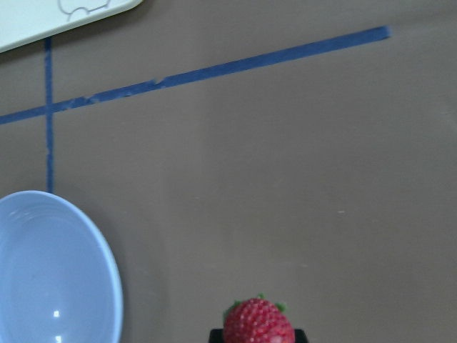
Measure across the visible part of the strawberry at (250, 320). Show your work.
Physical size ~ 2.6 cm
Endpoints: (224, 320), (288, 320)
Apparent size = 288 - 224 = 64 px
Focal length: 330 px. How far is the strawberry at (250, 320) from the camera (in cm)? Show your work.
Distance from the camera = focal length * physical size / apparent size = 330 * 2.6 / 64 = 13.4 cm
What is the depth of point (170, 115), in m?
0.293
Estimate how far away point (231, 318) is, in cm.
13.5
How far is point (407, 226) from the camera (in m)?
0.222
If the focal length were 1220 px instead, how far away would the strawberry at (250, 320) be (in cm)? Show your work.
Distance from the camera = focal length * physical size / apparent size = 1220 * 2.6 / 64 = 49.6 cm
